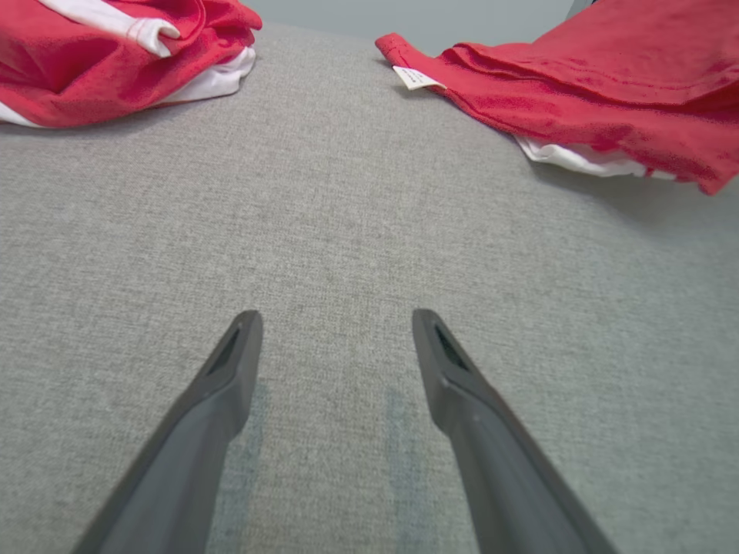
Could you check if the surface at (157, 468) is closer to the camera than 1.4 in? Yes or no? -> No.
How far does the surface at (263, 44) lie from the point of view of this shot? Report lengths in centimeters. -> I'd say 29.5 cm.
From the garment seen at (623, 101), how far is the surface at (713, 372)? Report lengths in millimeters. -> approx 153 mm
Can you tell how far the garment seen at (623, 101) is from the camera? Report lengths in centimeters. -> 22.1 cm.
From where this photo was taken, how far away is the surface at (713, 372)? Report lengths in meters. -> 0.158 m.
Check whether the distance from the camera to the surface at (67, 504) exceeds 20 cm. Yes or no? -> No.
